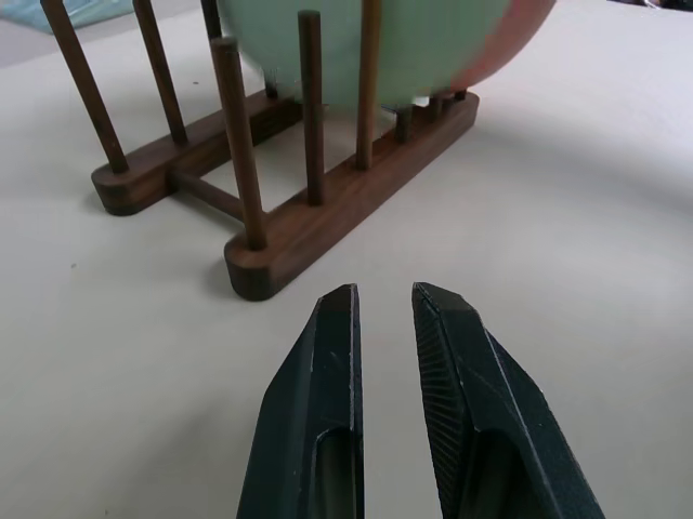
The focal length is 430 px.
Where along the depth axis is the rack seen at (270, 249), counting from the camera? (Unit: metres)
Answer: 0.184 m
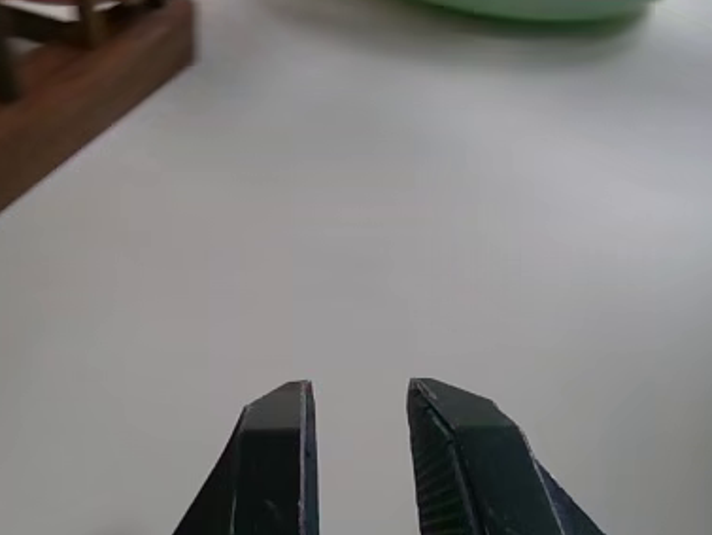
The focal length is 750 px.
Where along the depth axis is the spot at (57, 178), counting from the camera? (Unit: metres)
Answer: 0.214 m
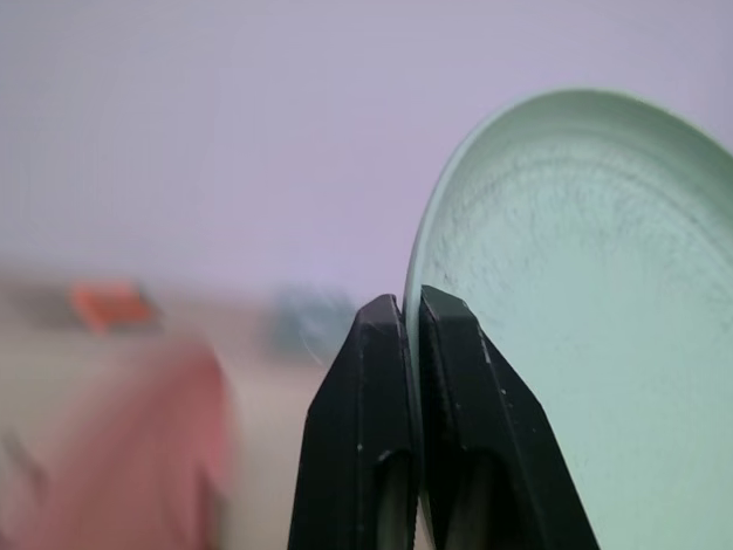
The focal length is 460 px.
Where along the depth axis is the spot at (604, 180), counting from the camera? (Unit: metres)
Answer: 0.154 m
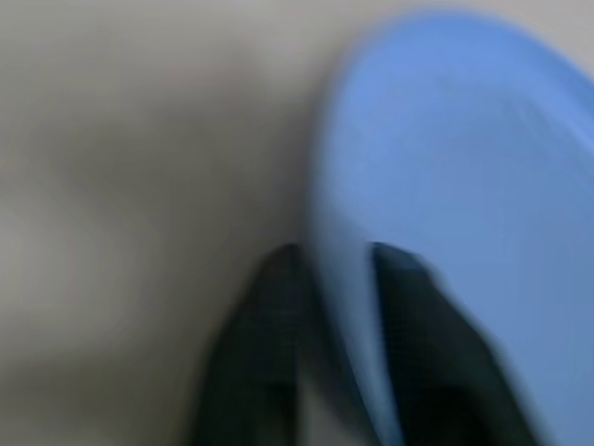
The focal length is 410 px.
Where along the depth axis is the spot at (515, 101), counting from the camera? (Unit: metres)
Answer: 0.179 m
